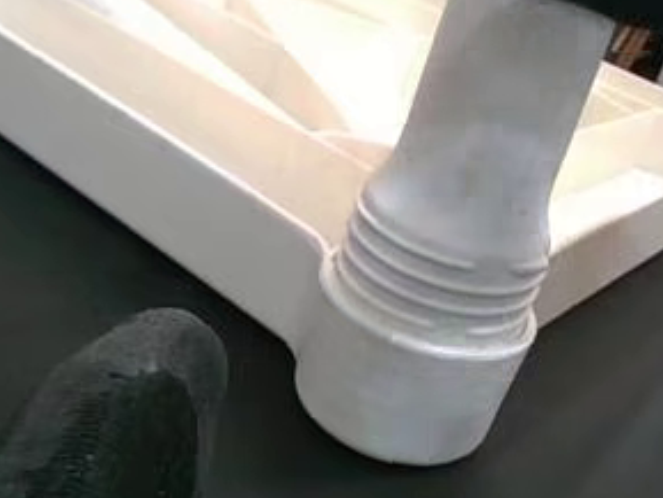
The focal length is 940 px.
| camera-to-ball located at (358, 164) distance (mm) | not found |
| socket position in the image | (430, 352) |
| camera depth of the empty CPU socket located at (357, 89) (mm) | empty CPU socket not found |
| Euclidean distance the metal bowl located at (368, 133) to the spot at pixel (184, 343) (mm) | metal bowl not found |
